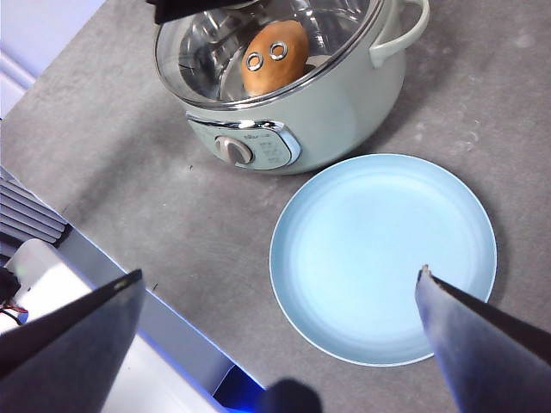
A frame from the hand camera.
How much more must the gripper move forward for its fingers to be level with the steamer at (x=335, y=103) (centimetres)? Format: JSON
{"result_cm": 23.8}
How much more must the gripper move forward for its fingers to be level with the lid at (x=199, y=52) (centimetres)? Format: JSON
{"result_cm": 36.4}
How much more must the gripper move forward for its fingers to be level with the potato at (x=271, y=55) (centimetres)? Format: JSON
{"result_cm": 29.6}
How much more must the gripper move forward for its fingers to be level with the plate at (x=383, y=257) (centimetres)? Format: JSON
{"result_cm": 20.7}
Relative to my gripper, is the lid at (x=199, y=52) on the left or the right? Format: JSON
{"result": "left"}
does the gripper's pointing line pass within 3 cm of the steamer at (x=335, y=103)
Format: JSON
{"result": false}
